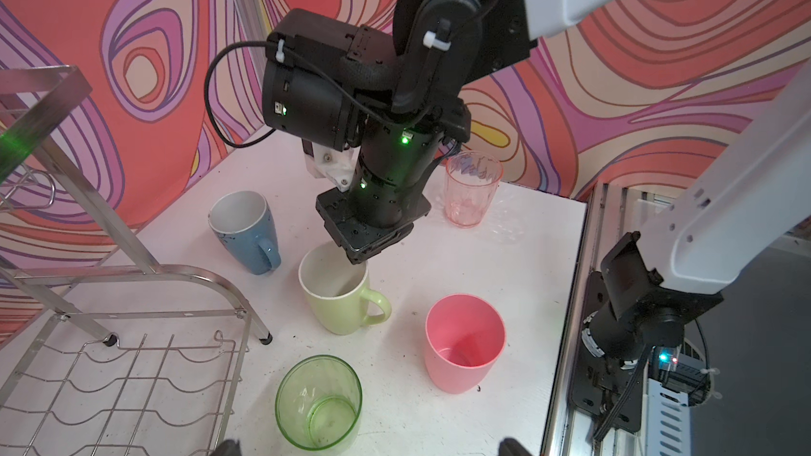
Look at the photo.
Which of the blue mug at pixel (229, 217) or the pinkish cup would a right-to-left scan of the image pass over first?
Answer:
the pinkish cup
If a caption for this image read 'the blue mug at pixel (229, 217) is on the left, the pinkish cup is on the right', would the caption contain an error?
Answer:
no
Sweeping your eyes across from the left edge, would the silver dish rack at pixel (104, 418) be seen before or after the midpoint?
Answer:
before
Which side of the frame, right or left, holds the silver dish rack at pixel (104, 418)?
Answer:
left
